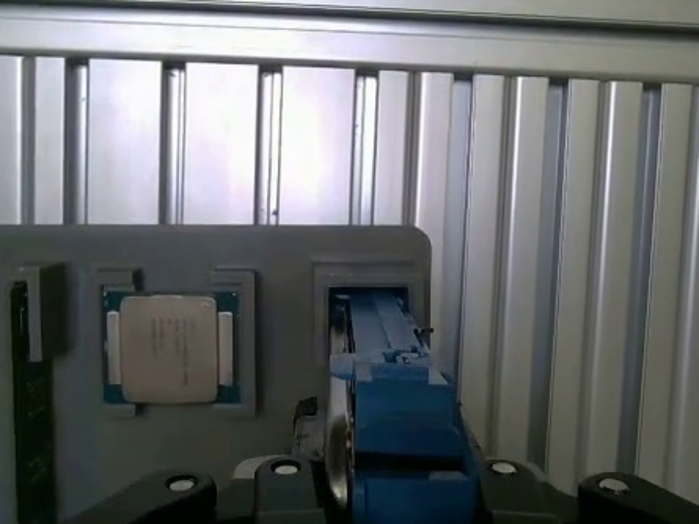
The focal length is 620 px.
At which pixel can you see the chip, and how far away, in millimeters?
(170,349), 234 millimeters

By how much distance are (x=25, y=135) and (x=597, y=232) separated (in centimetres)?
24.2

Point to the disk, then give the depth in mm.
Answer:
[401,430], 104 mm

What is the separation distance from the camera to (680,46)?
0.26m

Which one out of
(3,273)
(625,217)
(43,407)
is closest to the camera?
(3,273)

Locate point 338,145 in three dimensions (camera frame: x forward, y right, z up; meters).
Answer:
(0.253, -0.005, 0.048)

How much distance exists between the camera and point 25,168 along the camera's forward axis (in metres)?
0.25

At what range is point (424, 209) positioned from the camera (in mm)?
257

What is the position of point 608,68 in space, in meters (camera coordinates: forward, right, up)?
(0.255, 0.108, 0.081)

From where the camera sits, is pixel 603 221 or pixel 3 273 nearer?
pixel 3 273

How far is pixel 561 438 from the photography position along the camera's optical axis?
27.0cm

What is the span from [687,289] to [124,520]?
0.832ft

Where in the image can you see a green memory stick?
[24, 407]

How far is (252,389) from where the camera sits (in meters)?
0.24

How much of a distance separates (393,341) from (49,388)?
0.555 ft

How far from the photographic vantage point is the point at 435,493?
97 millimetres

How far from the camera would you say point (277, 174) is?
254mm

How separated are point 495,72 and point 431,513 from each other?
0.662 ft

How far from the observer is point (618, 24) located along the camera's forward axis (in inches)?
10.00
